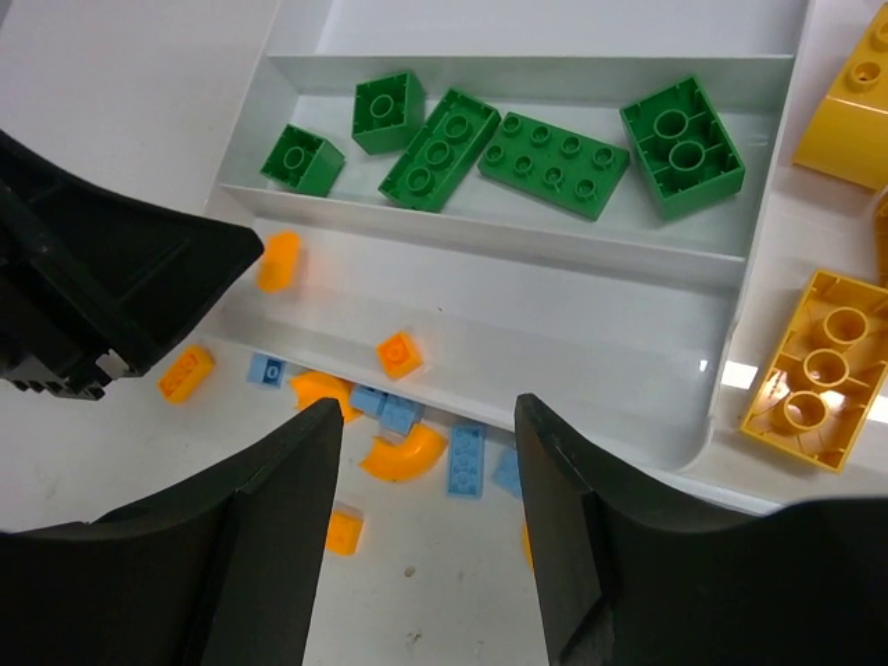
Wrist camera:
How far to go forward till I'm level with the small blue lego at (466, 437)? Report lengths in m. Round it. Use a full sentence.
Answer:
The small blue lego at (466, 437) lies ahead of the gripper tips, along the gripper axis, by 0.04 m.
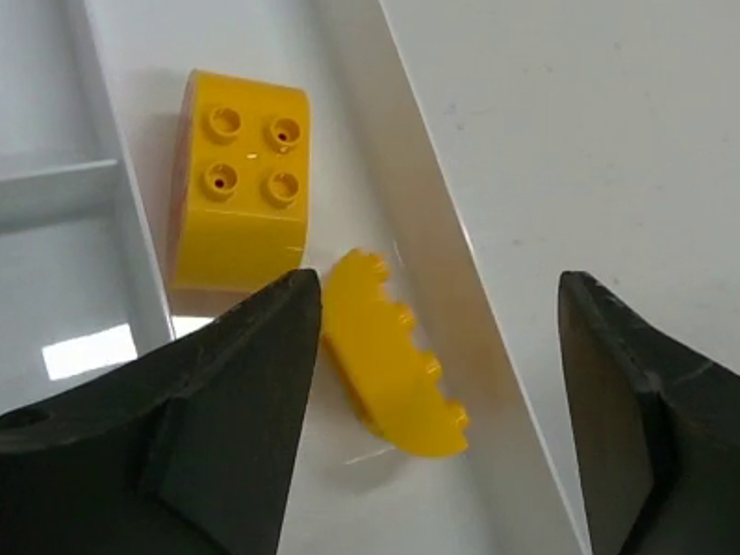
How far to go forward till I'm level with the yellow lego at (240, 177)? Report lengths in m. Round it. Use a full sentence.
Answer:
The yellow lego at (240, 177) lies ahead of the gripper tips, along the gripper axis, by 0.04 m.
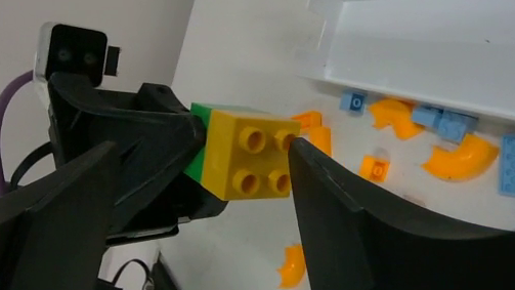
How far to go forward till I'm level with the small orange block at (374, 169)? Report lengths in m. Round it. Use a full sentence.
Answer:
The small orange block at (374, 169) lies ahead of the gripper tips, along the gripper axis, by 0.06 m.
